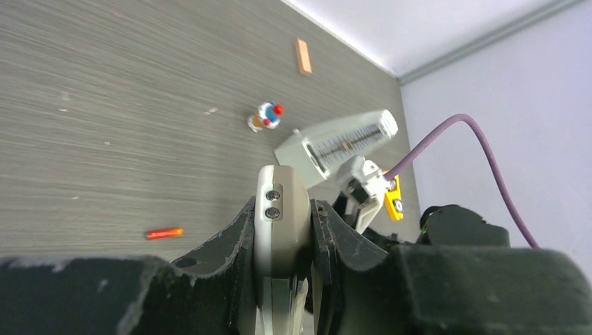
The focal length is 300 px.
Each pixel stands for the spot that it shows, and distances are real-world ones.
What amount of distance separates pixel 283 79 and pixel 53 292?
614 millimetres

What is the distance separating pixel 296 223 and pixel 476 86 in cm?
95.9

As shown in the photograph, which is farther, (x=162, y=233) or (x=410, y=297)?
(x=162, y=233)

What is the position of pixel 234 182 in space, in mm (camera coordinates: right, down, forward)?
(-97, 22, 473)

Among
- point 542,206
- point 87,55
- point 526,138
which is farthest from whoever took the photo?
point 526,138

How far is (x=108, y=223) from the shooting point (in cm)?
34.3

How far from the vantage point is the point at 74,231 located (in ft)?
1.05

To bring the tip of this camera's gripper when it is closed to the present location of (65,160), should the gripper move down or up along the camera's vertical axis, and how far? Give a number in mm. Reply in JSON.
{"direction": "up", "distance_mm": 27}

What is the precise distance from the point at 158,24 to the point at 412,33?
68.6cm

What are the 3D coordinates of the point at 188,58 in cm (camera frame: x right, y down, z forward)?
(-16.9, -17.3, 47.1)

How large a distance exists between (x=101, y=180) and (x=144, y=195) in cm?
5.0

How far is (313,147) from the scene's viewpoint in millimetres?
514

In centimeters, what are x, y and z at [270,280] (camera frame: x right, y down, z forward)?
(-0.9, 3.9, 10.5)

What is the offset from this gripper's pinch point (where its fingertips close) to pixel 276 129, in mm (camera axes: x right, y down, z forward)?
(-33, -91, 416)

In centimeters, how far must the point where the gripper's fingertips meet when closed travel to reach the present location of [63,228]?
29.7

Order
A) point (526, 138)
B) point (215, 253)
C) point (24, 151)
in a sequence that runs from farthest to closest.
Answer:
point (526, 138), point (24, 151), point (215, 253)

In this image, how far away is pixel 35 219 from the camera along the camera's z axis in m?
0.30

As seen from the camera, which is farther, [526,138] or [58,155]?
[526,138]

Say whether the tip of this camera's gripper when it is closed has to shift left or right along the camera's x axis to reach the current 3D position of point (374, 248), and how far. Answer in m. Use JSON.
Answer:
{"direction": "right", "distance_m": 0.026}

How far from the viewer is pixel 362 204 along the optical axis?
0.952 feet

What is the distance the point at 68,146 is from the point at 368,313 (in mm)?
394

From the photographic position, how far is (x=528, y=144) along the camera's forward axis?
0.75m

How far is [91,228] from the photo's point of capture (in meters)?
0.33

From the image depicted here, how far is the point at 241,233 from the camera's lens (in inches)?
3.96

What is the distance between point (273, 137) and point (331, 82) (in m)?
0.27

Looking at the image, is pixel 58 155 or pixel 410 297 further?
pixel 58 155

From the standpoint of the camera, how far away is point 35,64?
333 millimetres
